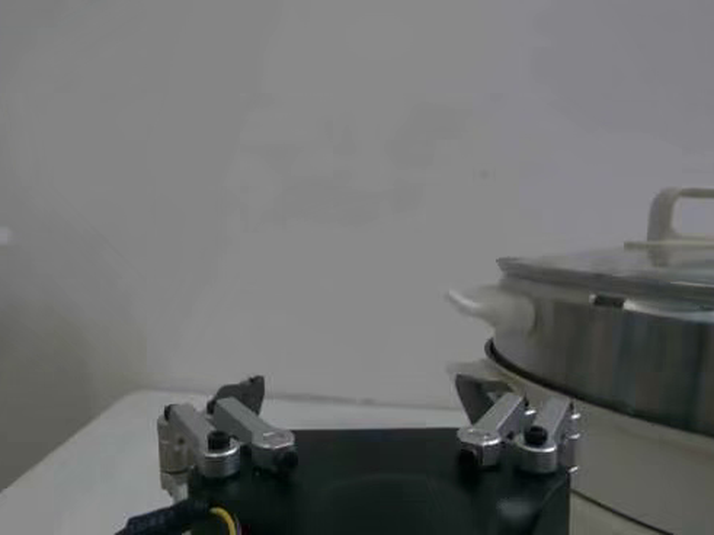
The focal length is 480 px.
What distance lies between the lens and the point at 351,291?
2.127 feet

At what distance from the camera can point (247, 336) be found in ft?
2.12

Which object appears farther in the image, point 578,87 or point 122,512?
point 578,87

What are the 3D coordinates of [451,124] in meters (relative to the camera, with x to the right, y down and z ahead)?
(0.123, -0.188, 0.634)

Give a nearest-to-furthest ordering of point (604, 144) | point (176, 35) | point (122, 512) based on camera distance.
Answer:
point (122, 512)
point (176, 35)
point (604, 144)

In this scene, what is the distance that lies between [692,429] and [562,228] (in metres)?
0.46

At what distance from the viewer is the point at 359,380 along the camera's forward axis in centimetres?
66.1

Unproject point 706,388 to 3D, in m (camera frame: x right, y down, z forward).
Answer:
(0.167, 0.058, 0.233)

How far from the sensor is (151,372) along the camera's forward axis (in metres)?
0.64

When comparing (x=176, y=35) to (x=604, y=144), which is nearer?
(x=176, y=35)

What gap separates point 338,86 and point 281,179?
0.14 metres

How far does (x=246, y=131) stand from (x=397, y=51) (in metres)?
0.22

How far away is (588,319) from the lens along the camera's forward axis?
0.890 feet

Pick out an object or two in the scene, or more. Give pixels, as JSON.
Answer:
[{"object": "cover", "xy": [660, 271]}]

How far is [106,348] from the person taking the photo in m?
0.64

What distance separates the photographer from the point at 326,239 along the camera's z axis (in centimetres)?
64.0

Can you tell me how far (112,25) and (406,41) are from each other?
1.238ft

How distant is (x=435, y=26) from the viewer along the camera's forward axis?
0.62m
